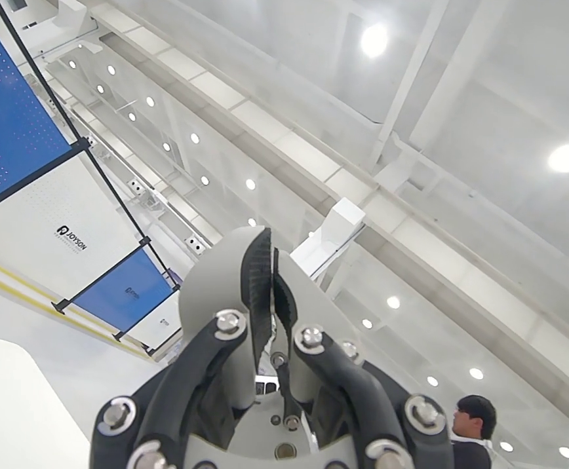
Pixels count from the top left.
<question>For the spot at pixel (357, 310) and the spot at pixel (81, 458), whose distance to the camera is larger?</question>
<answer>the spot at pixel (357, 310)</answer>
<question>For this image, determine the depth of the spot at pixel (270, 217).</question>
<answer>21.9 feet</answer>
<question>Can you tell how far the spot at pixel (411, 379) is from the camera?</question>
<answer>20.8 feet</answer>
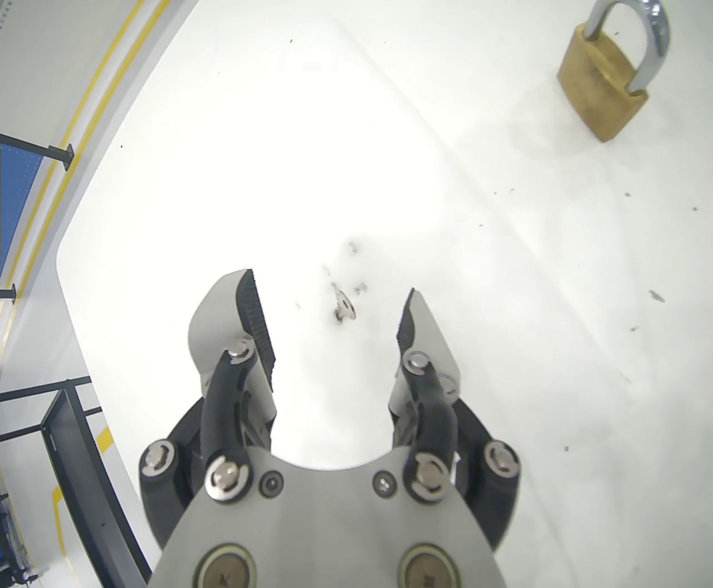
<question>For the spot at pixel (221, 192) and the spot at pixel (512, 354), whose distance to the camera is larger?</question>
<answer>the spot at pixel (221, 192)</answer>
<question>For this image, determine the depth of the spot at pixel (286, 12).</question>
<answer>0.7 feet</answer>
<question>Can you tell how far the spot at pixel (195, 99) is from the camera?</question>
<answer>0.8 feet</answer>
